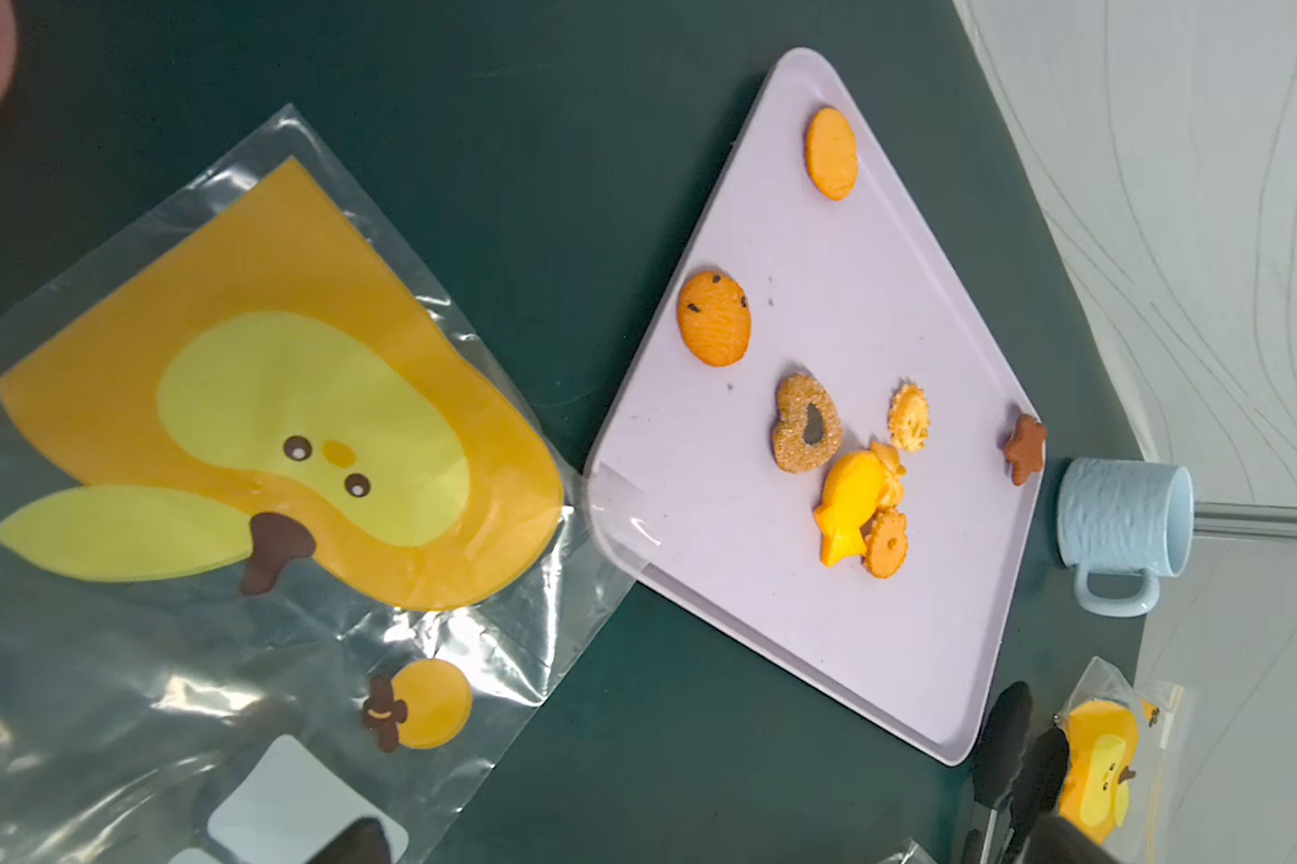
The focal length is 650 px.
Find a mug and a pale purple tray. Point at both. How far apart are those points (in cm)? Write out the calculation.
Mug: pixel (1129, 503), depth ≈ 54.9 cm
Pale purple tray: pixel (860, 303), depth ≈ 37.5 cm
Difference across the image ≈ 29.1 cm
Depth difference = 54.9 − 37.5 = 17.4 cm
Total distance = √(difference across the image² + depth difference²) = √(29.1² + 17.4²) = 33.9 cm
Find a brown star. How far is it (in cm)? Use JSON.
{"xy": [1026, 443], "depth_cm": 50.0}
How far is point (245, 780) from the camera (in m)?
0.186
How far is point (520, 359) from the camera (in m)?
0.241
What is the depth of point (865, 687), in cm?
39.5
